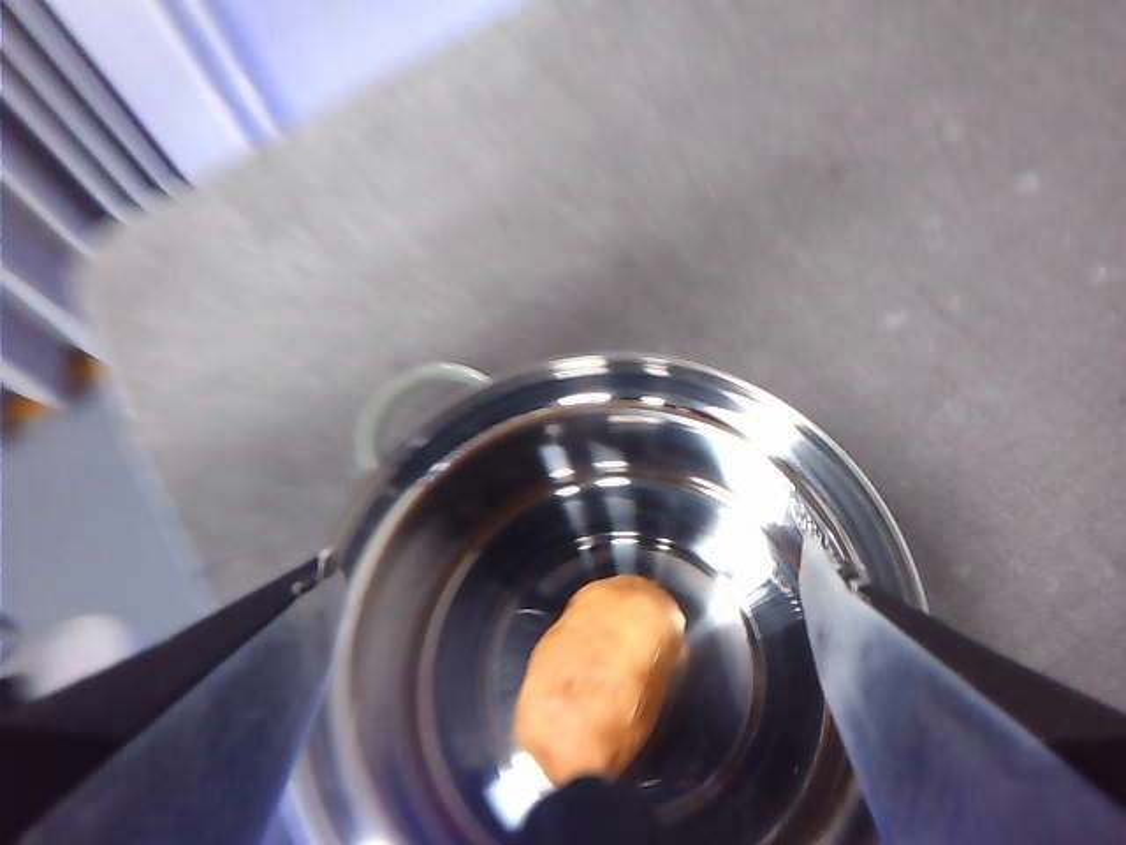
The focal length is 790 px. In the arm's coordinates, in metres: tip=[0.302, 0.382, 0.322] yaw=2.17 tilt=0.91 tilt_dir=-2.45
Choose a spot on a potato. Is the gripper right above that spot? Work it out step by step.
Potato: at (599, 678)
Going straight down, the gripper lands at: (631, 758)
Offset right in the picture ≈ -0.011 m
Offset up in the picture ≈ 0.027 m
Picture right, in the arm's axes = (cos(yaw), sin(yaw)) = (cos(2.17), sin(2.17)) = (-0.564, 0.826)
Picture up, in the arm's axes = (-sin(yaw), cos(yaw)) = (-0.826, -0.564)
Move = offset right · picture right + offset up · picture up = -0.011 · (-0.564, 0.826) + 0.027 · (-0.826, -0.564) = (-0.016, -0.024) m
Target = tip + move = (0.302, 0.382) + (-0.016, -0.024) = (0.286, 0.358) m
Distance to move = √((-0.016)² + (-0.024)²) = 0.029 m
Lined up (within 0.02 m)? 0.029 ≥ 0.02, so no
